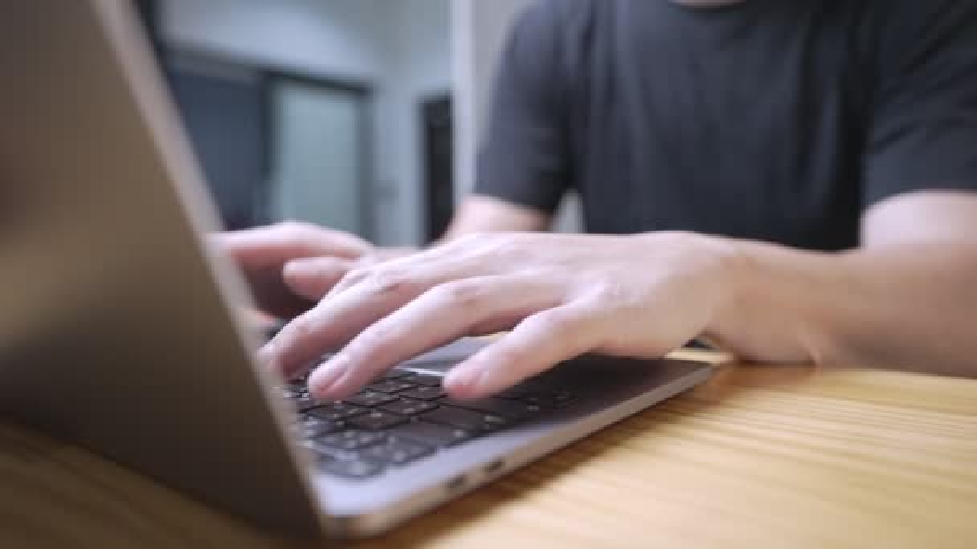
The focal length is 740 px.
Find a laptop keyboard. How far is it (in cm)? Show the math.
Location: (407, 421)
Opposite edges: (298, 434), (574, 398)
Size in pixels = √((574 - 298)² + (434 - 398)²) = 278 px
True size ≈ 10.5 cm
Distance from the camera = focal length · true size / size in pixels = 740 · 10.5 / 278 = 27.9 cm
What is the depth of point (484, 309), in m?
0.339
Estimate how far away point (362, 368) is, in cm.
29.9
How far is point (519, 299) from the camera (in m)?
0.351
